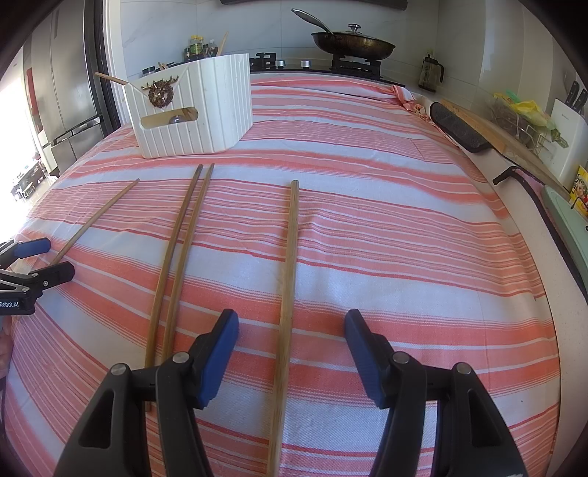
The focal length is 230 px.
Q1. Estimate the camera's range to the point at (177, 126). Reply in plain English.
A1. From the viewpoint of this photo, the point at (177, 126) is 22.2 centimeters away.

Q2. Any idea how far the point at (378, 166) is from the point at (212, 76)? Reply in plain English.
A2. The distance of the point at (378, 166) from the point at (212, 76) is about 21.1 centimeters.

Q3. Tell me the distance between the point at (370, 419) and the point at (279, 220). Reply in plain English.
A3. The point at (370, 419) and the point at (279, 220) sit about 14.6 centimeters from each other.

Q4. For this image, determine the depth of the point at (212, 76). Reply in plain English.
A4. From the lens, the point at (212, 76) is about 17.7 centimeters away.

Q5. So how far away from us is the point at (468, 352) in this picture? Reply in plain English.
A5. The image puts the point at (468, 352) at a depth of 10.0 centimeters.

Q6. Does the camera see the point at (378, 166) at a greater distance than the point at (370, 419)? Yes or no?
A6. Yes.

